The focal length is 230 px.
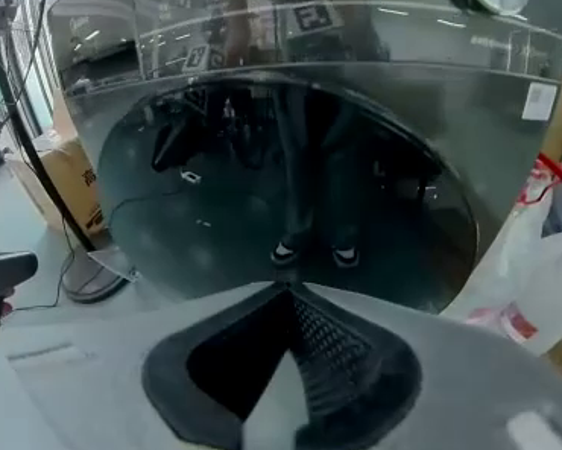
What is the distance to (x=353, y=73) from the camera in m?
0.133

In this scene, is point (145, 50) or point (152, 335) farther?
point (145, 50)

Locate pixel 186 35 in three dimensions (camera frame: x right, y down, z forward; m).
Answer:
(-0.079, -0.144, 0.135)

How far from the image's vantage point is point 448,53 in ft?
0.349

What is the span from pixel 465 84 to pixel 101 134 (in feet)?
1.314

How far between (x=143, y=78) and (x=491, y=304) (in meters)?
0.699

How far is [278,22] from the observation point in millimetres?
117

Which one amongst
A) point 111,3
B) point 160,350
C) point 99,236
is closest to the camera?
point 160,350

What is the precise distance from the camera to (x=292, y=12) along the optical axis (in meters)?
0.111

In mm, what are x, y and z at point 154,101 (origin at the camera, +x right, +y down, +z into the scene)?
(-123, -112, 182)

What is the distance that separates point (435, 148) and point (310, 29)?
0.452 feet

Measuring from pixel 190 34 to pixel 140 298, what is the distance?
3.017 feet

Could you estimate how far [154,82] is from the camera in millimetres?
170

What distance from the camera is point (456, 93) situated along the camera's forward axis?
12.5 cm

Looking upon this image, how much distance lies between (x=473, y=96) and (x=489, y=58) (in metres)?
0.032

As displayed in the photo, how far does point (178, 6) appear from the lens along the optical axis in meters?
0.119

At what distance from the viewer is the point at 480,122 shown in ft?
0.444

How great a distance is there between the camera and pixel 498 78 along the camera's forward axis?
107 millimetres

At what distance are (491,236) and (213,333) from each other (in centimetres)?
31.7

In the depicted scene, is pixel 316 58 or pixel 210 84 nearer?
pixel 316 58

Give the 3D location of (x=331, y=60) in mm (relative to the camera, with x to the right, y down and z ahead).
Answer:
(35, -113, 129)

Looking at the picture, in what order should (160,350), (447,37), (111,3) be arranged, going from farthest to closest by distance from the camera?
1. (111,3)
2. (447,37)
3. (160,350)

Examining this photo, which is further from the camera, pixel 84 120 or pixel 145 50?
pixel 84 120
